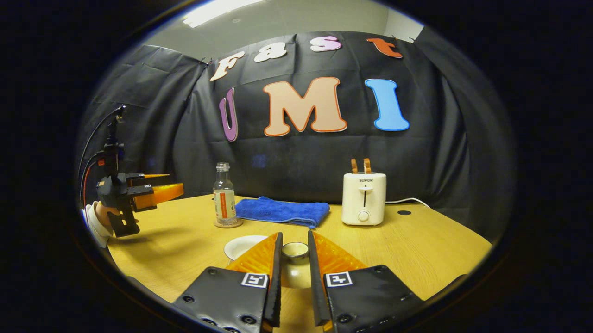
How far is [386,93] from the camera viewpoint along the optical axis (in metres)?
0.522

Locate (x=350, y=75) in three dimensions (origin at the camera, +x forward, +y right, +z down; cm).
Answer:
(58.0, 27.5, -55.7)

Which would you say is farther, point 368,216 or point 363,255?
point 368,216

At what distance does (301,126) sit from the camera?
679 millimetres

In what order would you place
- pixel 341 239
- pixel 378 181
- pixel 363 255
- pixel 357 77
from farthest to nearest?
pixel 357 77
pixel 378 181
pixel 341 239
pixel 363 255

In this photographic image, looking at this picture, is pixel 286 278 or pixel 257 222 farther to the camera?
pixel 257 222

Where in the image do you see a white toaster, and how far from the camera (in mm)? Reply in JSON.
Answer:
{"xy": [363, 198], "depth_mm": 378}

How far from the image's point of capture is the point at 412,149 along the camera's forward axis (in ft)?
1.645

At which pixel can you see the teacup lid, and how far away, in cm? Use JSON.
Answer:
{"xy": [295, 250], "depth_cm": 11.4}

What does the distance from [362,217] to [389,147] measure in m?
0.387

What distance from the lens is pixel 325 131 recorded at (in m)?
0.648

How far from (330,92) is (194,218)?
0.854 m

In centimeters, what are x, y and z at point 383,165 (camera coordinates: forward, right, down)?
(56.7, 37.2, -2.6)

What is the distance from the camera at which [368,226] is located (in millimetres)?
381

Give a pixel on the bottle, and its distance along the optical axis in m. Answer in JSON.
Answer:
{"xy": [224, 194], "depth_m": 0.386}

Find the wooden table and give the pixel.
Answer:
(417, 245)

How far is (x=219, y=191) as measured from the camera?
1.255ft

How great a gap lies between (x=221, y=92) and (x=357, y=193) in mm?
1162

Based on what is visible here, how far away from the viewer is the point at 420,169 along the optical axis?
49.4 cm

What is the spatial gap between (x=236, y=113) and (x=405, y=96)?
3.130 ft

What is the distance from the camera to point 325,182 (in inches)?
26.57
